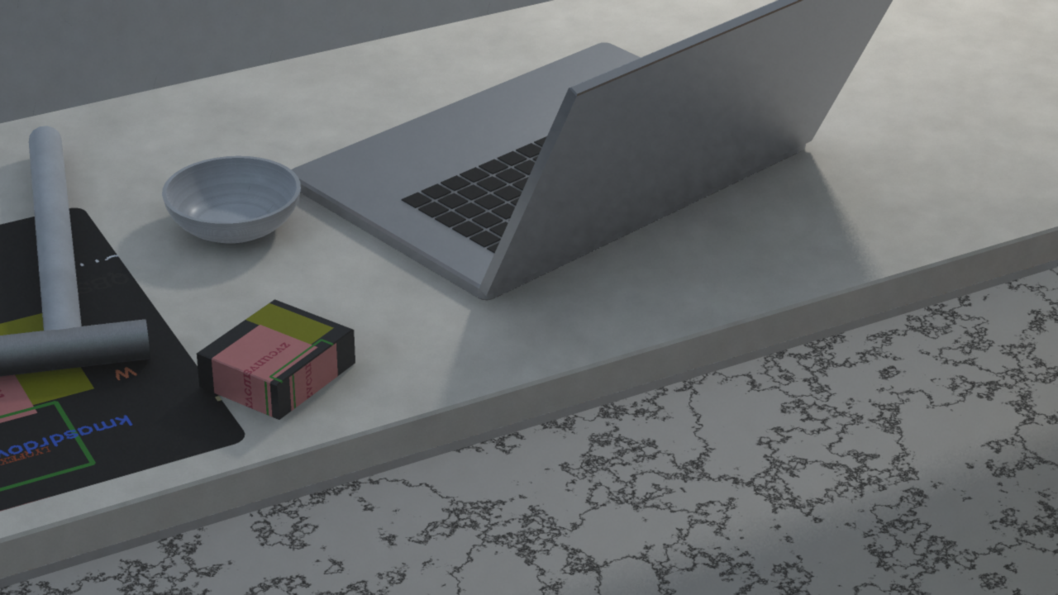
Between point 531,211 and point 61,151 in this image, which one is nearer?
point 531,211

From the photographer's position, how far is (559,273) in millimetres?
1659

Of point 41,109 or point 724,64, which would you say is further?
point 41,109

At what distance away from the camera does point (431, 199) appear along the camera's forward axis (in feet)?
5.655

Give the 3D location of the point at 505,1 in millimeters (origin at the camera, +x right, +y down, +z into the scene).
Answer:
(-23, -291, 2292)

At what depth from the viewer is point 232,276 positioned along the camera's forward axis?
5.426 ft

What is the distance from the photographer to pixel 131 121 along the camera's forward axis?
185.3cm

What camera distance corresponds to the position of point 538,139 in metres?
1.804

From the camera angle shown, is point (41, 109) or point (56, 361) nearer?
point (56, 361)

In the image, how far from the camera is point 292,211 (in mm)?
1687

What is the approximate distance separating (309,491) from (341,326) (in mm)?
950

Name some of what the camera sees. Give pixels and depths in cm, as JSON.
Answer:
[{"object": "box", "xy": [276, 359], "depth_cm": 151.3}, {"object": "hammer", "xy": [61, 284], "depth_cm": 159.5}]

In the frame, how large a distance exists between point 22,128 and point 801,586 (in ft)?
3.088

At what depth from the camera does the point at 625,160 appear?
1.596 meters

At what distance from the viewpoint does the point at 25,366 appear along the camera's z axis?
5.037ft

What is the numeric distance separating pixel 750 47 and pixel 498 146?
0.274 m

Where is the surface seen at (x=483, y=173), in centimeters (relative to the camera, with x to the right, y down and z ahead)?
(-3.4, -9.3, 175.5)

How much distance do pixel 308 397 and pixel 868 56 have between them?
0.663m
